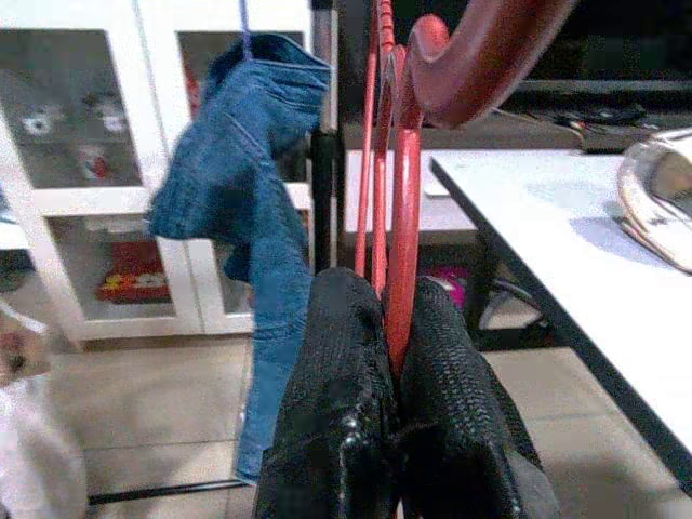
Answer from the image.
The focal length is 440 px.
[request] What's the camera depth reading for the point at (250, 167)?
A: 51.0 cm B: 32.4 cm C: 20.6 cm
[reply] B
[request] Looking at this photo, is the point at (674, 187) or the point at (110, 43) farther from where the picture was taken?
A: the point at (110, 43) B: the point at (674, 187)
[reply] A
[request] Is the distance from the camera to the point at (220, 487) greater than the distance to the point at (409, 128)?
A: Yes B: No
[reply] A
[request] What's the z-distance of the point at (114, 162) from the camera?
A: 97.7 cm B: 31.2 cm C: 17.6 cm D: 55.2 cm
[reply] A
[request] Estimate depth: the point at (135, 137).
A: 89.9 cm B: 22.4 cm C: 35.6 cm D: 56.6 cm
[reply] A
[request] If I drew a straight line from the point at (110, 43) to the point at (250, 167), how long would it be?
A: 68.9 cm B: 105.5 cm
[reply] A
